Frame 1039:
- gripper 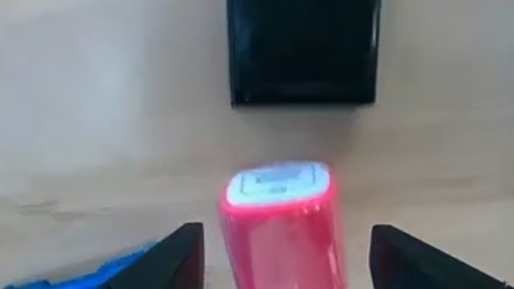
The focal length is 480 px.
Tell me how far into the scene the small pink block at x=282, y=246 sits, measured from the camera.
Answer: The small pink block at x=282, y=246 lies at roughly 111 mm from the camera.
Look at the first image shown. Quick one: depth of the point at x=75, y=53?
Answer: The z-distance from the camera to the point at x=75, y=53 is 129 mm.
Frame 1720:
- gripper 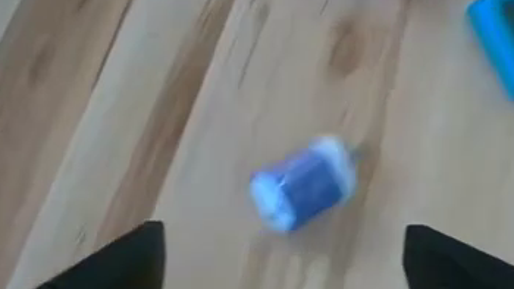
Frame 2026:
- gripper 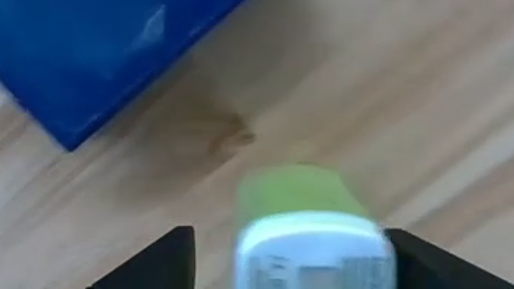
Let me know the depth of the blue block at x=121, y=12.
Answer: From the viewpoint of this photo, the blue block at x=121, y=12 is 86 mm away.
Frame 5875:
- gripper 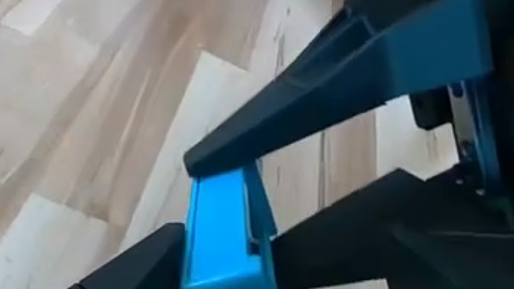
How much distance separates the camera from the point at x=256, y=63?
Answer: The point at x=256, y=63 has a depth from the camera of 325 mm.
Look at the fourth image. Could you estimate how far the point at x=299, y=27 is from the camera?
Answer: The point at x=299, y=27 sits 379 mm from the camera.
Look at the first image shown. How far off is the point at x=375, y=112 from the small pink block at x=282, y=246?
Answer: Taking depth into account, the small pink block at x=282, y=246 and the point at x=375, y=112 are 44 mm apart.
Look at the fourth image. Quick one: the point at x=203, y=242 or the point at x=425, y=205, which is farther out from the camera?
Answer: Of the two, the point at x=425, y=205 and the point at x=203, y=242, the farther is the point at x=425, y=205.
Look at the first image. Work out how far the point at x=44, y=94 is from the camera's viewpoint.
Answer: Relative to the camera, the point at x=44, y=94 sits at a depth of 133 mm.
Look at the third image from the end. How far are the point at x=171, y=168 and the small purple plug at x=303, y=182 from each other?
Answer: The distance of the point at x=171, y=168 from the small purple plug at x=303, y=182 is about 60 mm.
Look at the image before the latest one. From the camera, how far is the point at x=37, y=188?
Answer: Looking through the camera, the point at x=37, y=188 is about 112 mm away.
